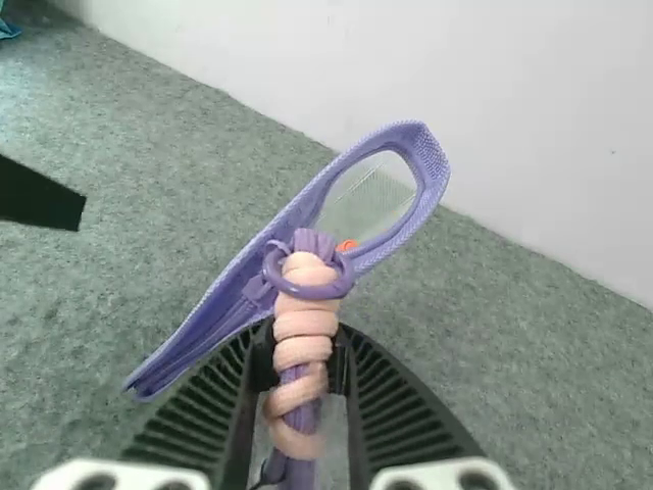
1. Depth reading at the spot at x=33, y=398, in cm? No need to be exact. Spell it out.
Twenty-eight centimetres
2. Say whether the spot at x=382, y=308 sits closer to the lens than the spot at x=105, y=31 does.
Yes
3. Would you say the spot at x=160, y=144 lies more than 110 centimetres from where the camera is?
No
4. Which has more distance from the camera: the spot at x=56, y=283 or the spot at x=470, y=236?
The spot at x=470, y=236
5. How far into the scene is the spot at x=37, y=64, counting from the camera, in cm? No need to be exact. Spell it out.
Fifty centimetres
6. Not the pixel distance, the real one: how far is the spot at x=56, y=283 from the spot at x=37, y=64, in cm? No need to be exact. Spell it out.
Thirty centimetres
